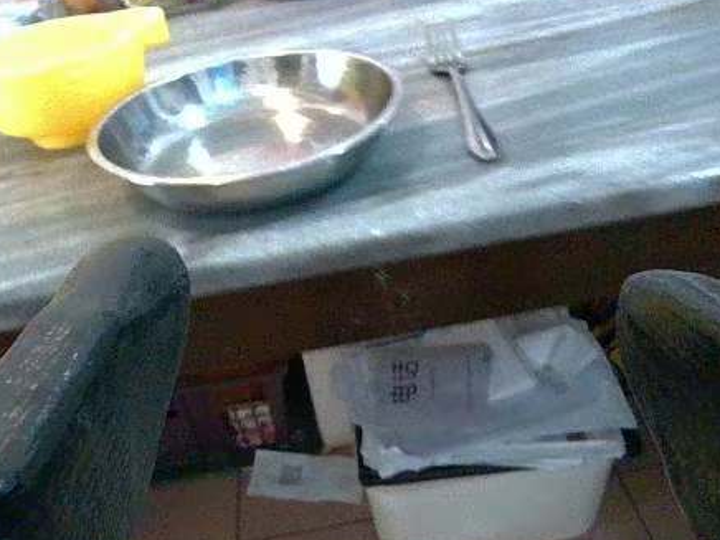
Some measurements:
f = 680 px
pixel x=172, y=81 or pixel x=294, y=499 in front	pixel x=172, y=81
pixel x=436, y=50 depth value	45.1 cm
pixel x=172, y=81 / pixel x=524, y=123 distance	19.6 cm
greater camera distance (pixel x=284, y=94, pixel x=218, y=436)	pixel x=218, y=436
